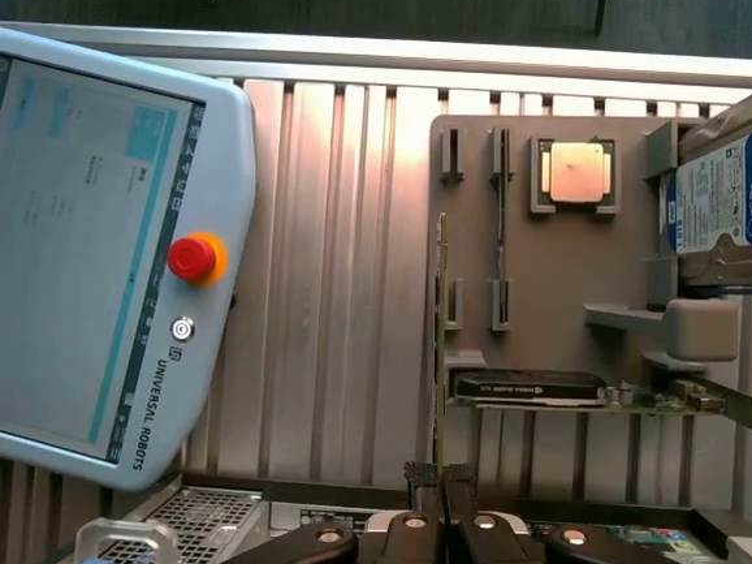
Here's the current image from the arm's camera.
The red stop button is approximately 3.0 cm in width.
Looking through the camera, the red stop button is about 33.3 cm away.
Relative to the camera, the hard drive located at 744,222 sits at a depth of 27.2 cm.
